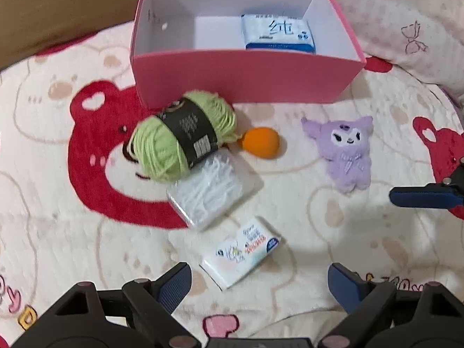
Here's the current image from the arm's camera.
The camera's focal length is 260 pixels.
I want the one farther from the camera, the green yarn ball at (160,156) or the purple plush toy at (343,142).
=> purple plush toy
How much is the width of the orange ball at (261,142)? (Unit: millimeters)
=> 48
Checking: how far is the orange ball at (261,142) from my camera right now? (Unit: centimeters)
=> 31.2
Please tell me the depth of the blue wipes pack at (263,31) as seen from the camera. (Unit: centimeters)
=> 36.3
